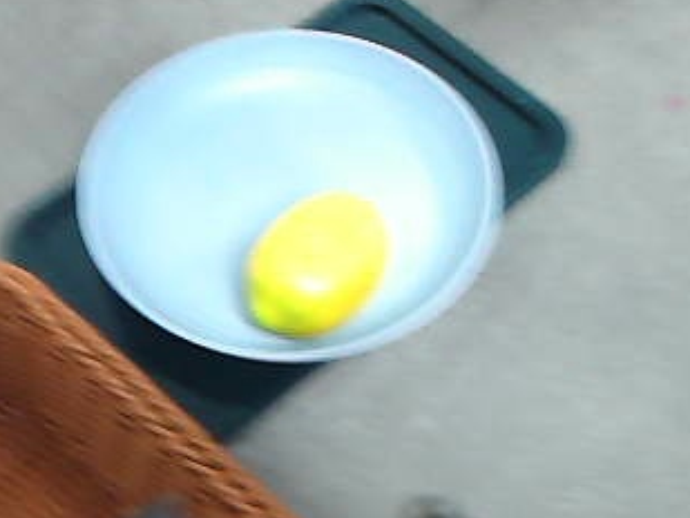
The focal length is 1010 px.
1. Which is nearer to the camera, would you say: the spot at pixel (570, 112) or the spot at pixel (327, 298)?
the spot at pixel (327, 298)
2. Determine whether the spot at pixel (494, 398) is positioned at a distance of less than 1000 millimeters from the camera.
yes
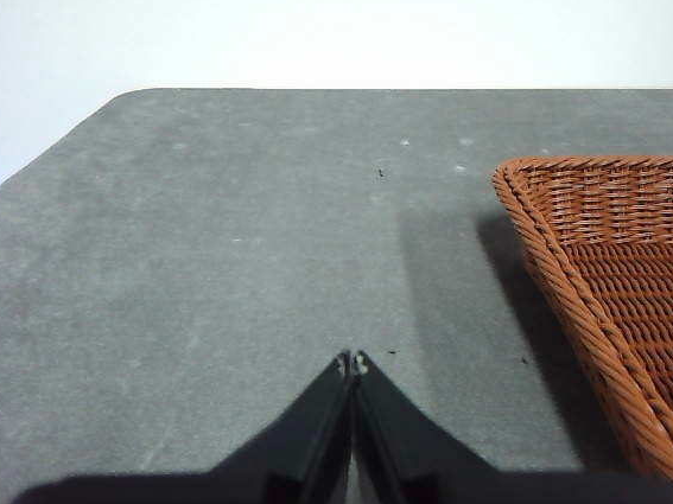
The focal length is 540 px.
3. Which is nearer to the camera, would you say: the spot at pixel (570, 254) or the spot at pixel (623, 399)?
the spot at pixel (623, 399)
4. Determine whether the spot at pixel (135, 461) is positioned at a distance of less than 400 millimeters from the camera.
yes
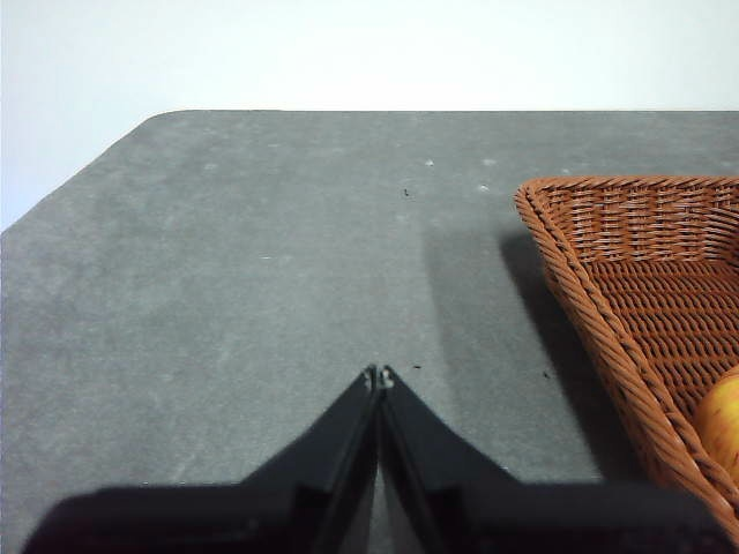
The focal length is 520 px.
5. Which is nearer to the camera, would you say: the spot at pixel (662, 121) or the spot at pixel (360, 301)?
the spot at pixel (360, 301)
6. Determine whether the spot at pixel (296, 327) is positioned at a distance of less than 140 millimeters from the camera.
no
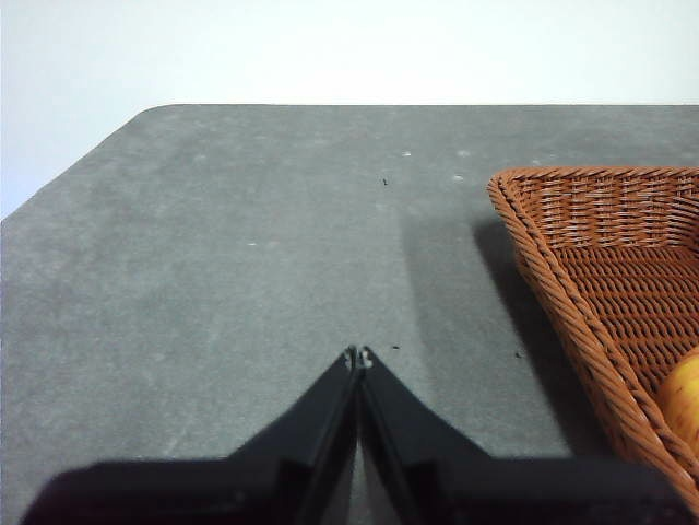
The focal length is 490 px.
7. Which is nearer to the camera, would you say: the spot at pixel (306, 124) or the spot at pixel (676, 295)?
the spot at pixel (676, 295)
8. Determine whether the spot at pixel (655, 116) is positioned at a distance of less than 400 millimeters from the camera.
no
